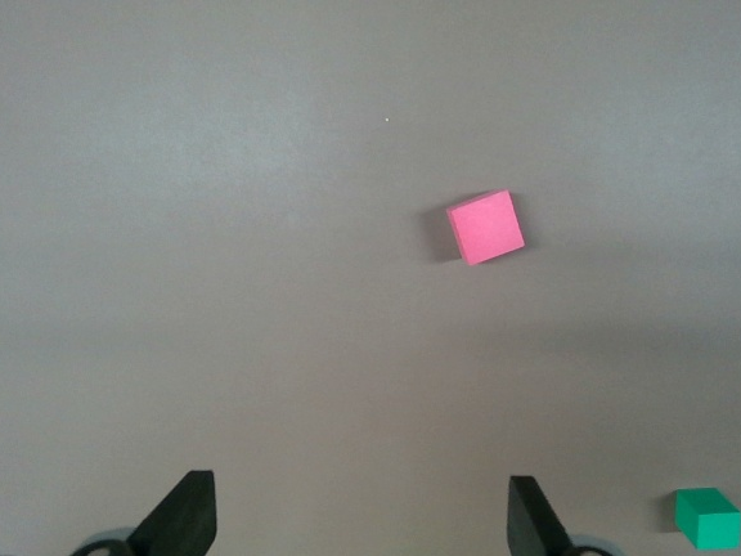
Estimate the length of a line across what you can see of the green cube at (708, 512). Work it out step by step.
Real size ≈ 7.2 cm
Edge pixels: (708, 488), (708, 550)
Apparent size = 550 − 488 = 62 px
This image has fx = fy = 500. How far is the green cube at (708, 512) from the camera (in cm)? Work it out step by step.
Distance from the camera = focal length × real size / apparent size = 500 × 7.2 / 62 = 58.1 cm
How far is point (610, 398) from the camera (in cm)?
60.2
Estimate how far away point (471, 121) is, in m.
0.531
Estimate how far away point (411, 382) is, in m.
0.604
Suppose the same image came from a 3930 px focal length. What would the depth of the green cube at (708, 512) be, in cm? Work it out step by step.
Distance from the camera = focal length × real size / apparent size = 3930 × 7.2 / 62 = 456.4 cm
